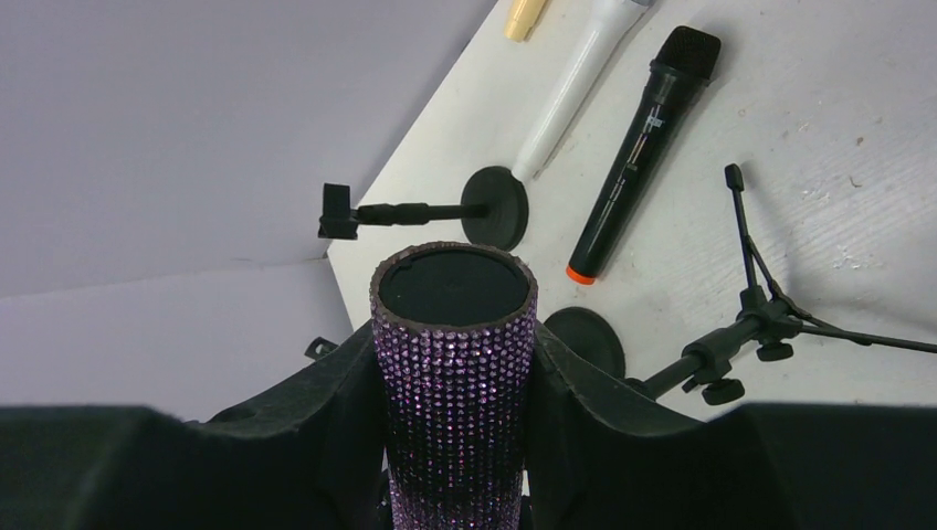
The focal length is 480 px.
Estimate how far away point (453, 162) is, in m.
0.66
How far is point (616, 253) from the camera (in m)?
0.48
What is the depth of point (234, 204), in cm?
74.4
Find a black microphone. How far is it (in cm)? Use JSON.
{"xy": [684, 63], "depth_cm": 36.9}
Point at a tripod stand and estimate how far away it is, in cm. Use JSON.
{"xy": [772, 320], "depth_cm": 33.0}
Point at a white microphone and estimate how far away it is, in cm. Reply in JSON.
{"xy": [545, 131], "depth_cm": 50.2}
